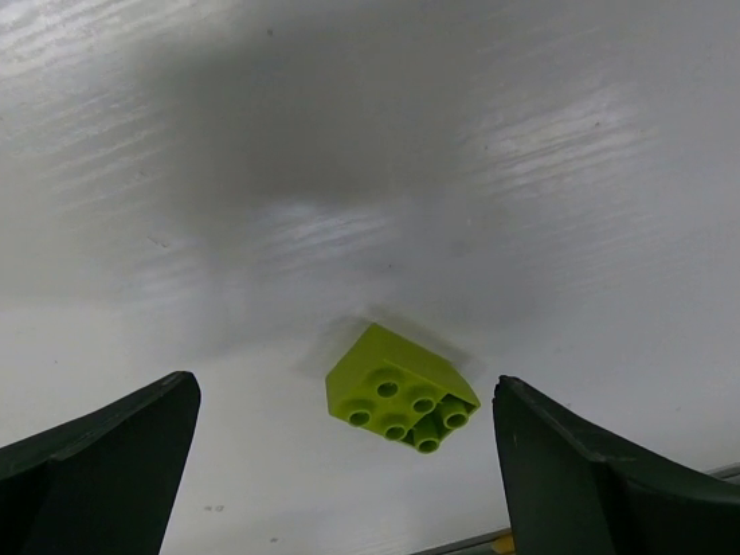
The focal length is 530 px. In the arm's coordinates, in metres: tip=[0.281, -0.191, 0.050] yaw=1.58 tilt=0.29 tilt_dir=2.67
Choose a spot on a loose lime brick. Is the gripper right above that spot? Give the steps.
Loose lime brick: pixel (402, 393)
Spot straight below the gripper: (325, 309)
Gap right in the picture ≈ 0.025 m
Gap up in the picture ≈ -0.025 m
Picture right, in the arm's axes = (cos(yaw), sin(yaw)) = (cos(1.58), sin(1.58)) = (-0.009, 1.000)
Picture up, in the arm's axes = (-sin(yaw), cos(yaw)) = (-1.000, -0.009)
Move = gap right * picture right + gap up * picture up = 0.025 * (-0.009, 1.000) + (-0.025) * (-1.000, -0.009) = (0.025, 0.025) m
Goal = tip + move = (0.281, -0.191) + (0.025, 0.025) = (0.306, -0.166) m
Length of the move = sqrt(0.025^2 + 0.025^2) = 0.035 m
Lined up (within 0.02 m)? 0.035 >= 0.02, so no
